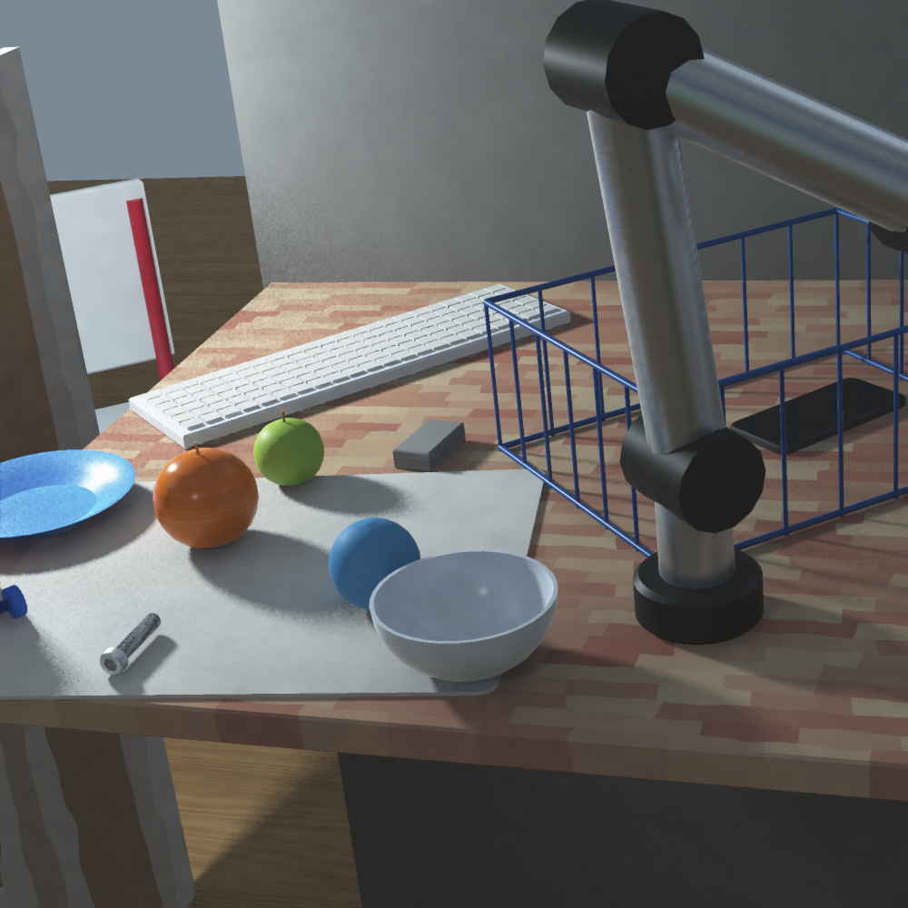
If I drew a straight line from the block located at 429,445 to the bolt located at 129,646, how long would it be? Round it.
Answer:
Around 0.4 m
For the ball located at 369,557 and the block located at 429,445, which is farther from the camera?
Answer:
The block
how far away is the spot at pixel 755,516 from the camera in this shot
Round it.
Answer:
Around 1.3 m
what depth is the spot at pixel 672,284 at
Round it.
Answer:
Around 1.0 m
